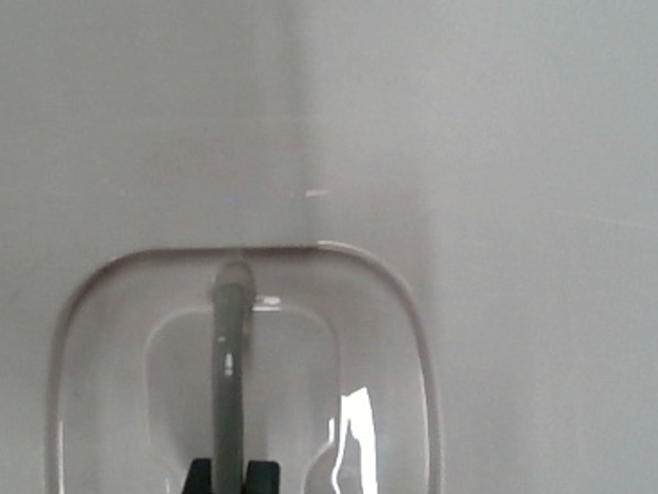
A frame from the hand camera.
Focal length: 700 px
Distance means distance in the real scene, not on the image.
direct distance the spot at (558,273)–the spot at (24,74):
13.7 cm
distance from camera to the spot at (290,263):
17.1 cm
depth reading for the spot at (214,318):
16.3 cm
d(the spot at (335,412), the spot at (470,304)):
4.3 cm
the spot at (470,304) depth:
17.6 cm
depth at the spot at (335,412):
17.5 cm
